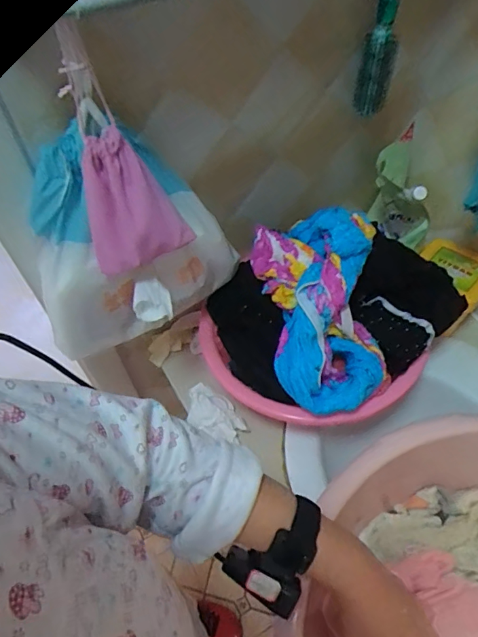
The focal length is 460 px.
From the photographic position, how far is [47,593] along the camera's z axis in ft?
0.742

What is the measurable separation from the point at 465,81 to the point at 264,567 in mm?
697

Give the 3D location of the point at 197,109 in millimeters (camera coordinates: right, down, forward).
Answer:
(-52, -258, 564)

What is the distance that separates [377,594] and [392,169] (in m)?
0.613

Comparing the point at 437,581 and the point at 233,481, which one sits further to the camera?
the point at 437,581

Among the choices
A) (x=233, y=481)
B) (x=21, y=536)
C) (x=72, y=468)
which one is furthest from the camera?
(x=233, y=481)

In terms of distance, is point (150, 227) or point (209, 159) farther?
point (209, 159)

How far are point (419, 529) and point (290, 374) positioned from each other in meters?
0.245

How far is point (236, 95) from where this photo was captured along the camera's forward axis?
55.0cm

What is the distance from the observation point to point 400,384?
631 millimetres

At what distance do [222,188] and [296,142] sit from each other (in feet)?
0.493

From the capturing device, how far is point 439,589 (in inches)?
19.54

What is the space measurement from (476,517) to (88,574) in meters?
0.490

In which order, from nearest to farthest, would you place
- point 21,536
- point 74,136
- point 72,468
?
point 21,536, point 72,468, point 74,136

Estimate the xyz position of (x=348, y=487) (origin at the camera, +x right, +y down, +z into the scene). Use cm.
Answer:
(11.6, 18.0, 48.4)

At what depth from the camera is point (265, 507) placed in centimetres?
36.2

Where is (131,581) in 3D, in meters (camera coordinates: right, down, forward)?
(-0.063, 0.155, 0.269)

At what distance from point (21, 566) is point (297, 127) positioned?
0.618 metres

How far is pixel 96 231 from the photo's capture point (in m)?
0.498

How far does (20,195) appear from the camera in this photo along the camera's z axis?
0.486 metres

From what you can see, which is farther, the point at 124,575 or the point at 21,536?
the point at 124,575

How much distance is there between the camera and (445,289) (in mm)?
628

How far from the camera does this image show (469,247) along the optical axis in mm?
757
